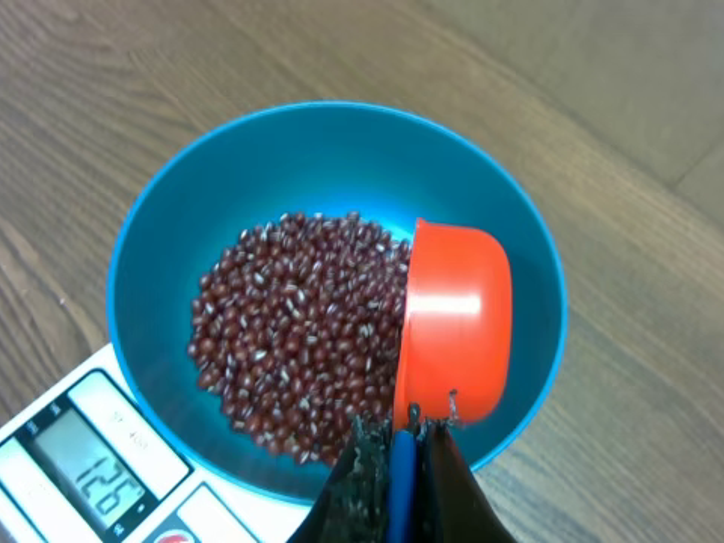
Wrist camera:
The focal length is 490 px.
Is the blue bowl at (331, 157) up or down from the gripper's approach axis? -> up
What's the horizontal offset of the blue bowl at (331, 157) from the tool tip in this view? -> left: 4.2 cm
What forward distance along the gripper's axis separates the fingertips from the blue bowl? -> 16.8 cm
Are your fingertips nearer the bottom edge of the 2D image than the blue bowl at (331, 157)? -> yes
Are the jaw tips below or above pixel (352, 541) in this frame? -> above
